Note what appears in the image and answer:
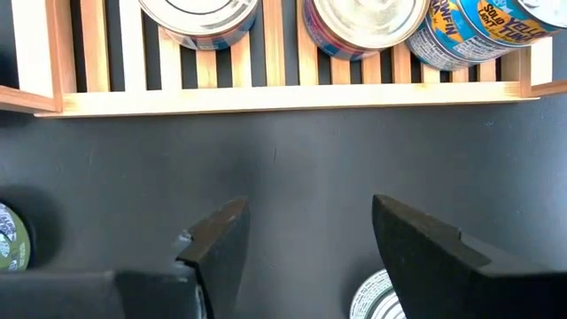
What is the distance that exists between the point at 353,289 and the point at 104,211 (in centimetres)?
22.0

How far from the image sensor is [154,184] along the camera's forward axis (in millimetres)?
230

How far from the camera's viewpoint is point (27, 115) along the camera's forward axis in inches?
8.58

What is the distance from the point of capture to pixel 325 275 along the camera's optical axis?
0.811 feet

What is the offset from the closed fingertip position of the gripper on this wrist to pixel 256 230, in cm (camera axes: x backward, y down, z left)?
(-13.0, 4.1, 3.3)

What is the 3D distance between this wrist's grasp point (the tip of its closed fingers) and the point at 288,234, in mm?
141

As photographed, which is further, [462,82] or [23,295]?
[462,82]

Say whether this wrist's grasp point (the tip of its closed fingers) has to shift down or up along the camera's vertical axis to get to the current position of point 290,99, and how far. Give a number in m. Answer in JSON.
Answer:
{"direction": "up", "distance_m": 0.066}

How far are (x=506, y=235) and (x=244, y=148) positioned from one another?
25.6 centimetres

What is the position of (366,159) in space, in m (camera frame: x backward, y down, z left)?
(-0.247, -0.001, -0.072)

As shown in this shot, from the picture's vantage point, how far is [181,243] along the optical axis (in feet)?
0.22

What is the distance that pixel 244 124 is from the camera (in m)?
0.23

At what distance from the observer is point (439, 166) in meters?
0.25

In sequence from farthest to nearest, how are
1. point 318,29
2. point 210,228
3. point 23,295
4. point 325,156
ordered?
point 325,156 > point 318,29 > point 210,228 > point 23,295

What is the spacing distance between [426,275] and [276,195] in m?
0.17

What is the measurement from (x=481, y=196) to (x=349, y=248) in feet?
0.44

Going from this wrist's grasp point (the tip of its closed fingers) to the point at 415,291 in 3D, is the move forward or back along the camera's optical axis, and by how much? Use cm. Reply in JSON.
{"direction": "back", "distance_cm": 3.3}

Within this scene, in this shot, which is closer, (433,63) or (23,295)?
(23,295)

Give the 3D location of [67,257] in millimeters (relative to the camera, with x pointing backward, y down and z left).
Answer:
(-225, 77, 172)

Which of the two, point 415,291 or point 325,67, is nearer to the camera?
point 415,291

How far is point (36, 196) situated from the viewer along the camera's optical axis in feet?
0.72

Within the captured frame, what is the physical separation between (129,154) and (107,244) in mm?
75

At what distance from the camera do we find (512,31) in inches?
6.74

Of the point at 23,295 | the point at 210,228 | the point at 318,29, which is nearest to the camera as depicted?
the point at 23,295

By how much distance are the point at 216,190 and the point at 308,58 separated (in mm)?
132

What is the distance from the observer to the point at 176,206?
9.13 inches

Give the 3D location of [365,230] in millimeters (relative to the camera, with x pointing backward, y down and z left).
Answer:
(-249, 62, -72)
